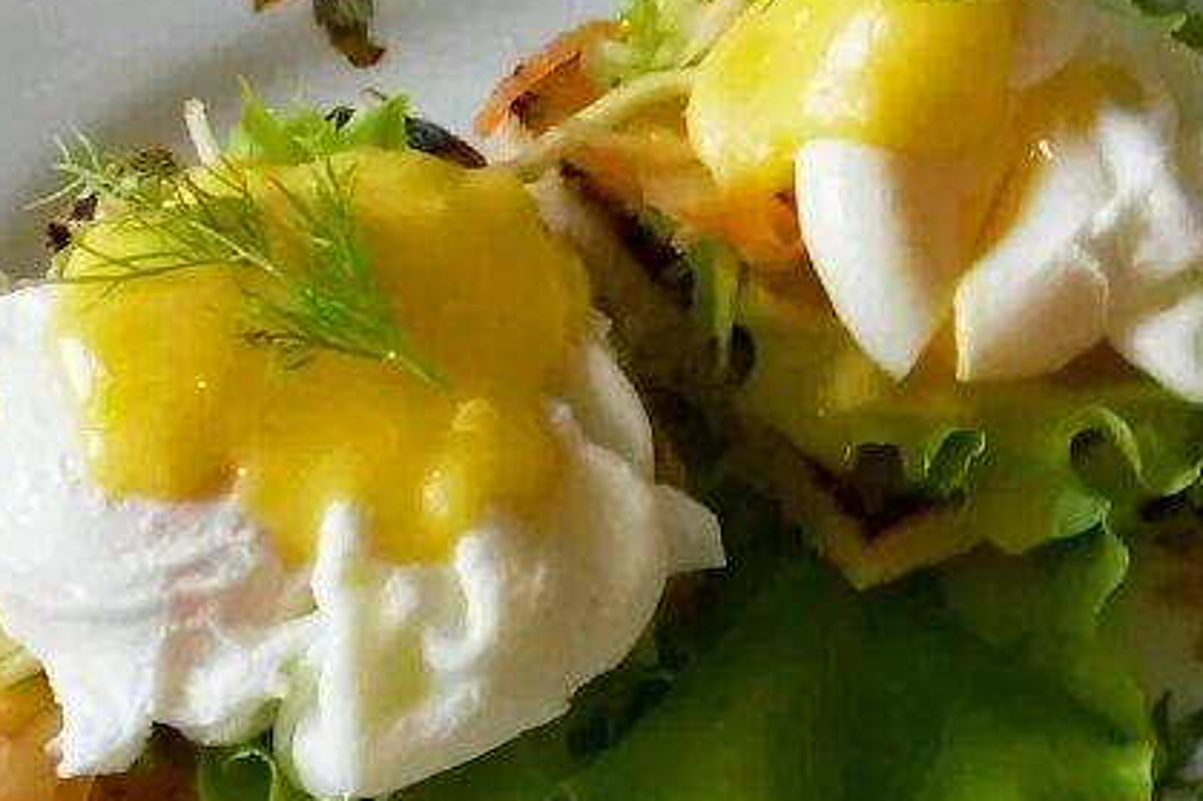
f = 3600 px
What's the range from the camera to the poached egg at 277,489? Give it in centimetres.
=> Approx. 40.8 centimetres
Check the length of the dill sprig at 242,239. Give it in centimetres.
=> Approx. 5.0 centimetres
